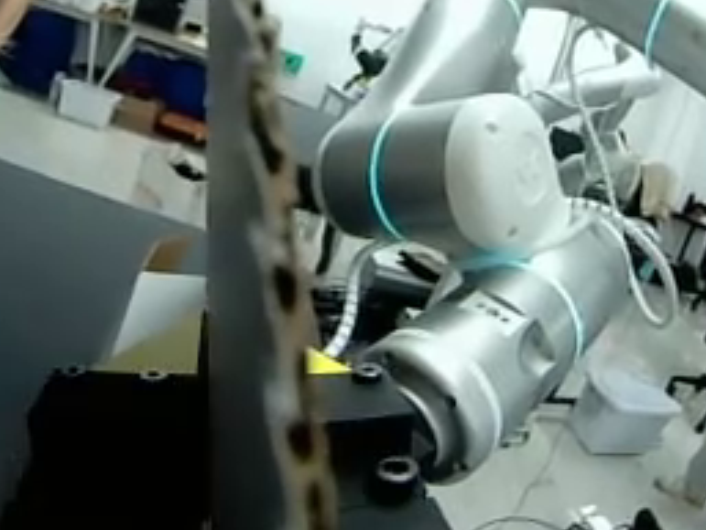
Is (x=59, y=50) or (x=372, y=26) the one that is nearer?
(x=59, y=50)

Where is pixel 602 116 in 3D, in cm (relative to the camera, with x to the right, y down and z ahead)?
(75.4, -38.3, 157.3)

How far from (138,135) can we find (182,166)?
1.833 m

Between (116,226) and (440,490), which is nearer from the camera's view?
(116,226)

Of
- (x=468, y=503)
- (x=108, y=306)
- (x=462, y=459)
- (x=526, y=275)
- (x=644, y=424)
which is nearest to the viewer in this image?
(x=462, y=459)

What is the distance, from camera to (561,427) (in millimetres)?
2214

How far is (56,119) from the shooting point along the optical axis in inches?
137.73

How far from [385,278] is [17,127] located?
8.018 feet

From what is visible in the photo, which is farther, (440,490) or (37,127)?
(37,127)

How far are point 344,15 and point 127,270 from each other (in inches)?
182.73

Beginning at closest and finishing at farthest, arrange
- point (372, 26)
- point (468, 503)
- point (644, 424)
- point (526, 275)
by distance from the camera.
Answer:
point (526, 275) < point (468, 503) < point (644, 424) < point (372, 26)

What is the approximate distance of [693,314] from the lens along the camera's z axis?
200.27 inches

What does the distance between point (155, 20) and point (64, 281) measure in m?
4.115

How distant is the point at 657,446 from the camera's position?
7.465 ft

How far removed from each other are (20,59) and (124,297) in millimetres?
4289

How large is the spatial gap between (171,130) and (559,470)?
347.2 centimetres

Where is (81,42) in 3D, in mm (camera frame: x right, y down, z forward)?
(-2112, -1693, 3920)

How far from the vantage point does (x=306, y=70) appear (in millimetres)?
4723

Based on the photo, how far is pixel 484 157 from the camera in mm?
324

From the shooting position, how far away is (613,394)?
6.794ft

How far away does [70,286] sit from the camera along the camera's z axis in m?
0.451

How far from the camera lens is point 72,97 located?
357.7cm

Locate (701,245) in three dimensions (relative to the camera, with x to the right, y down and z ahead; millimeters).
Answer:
(4025, 78, 5845)
